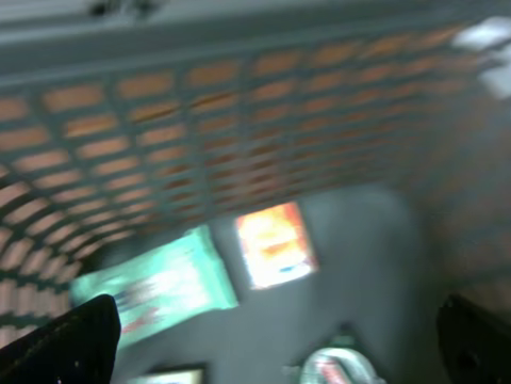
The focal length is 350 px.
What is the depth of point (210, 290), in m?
0.32
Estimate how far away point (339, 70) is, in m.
0.22
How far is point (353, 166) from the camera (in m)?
0.35
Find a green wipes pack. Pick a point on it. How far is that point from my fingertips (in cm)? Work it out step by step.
Where the fingertips would meet: pixel (271, 315), depth ≈ 9.5 cm
Green wipes pack: pixel (169, 284), depth ≈ 31.3 cm
Forward = object depth − fingertip depth = 31.3 − 9.5 = 21.8 cm
Right of the fingertips ≈ -9.4 cm
Down from the fingertips ≈ 4.9 cm
Straight-line distance = √(forward² + right² + down²) = √(21.8² + (-9.4)² + 4.9²) = 24.2 cm
